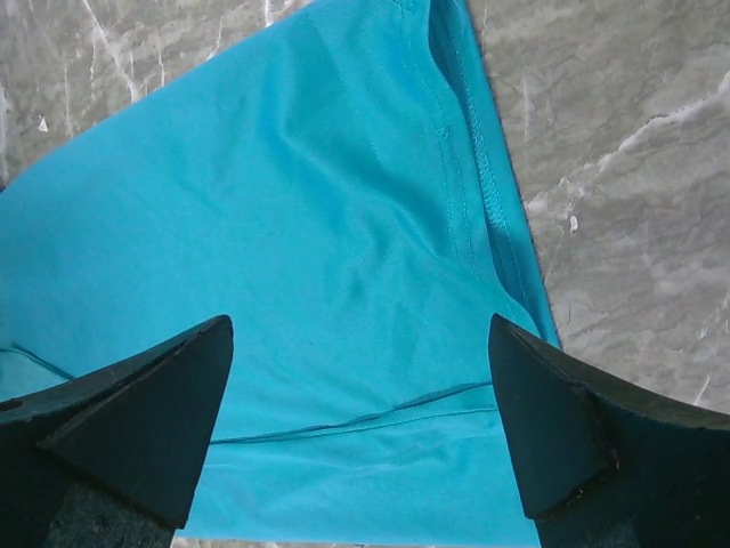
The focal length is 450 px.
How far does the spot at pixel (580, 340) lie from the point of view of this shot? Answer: Roughly 23.4 centimetres.
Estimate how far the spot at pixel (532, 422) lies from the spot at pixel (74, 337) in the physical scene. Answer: Roughly 39.4 centimetres.
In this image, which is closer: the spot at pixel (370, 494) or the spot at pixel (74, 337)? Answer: The spot at pixel (370, 494).
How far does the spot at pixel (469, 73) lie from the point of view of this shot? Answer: Roughly 21.6 centimetres.
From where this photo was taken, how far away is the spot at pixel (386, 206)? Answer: Roughly 24.9 centimetres.
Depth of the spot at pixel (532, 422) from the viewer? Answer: Roughly 10.7 centimetres.
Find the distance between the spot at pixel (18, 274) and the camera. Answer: Roughly 37.8 centimetres.
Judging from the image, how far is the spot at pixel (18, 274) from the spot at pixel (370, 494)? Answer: Roughly 34.3 centimetres.
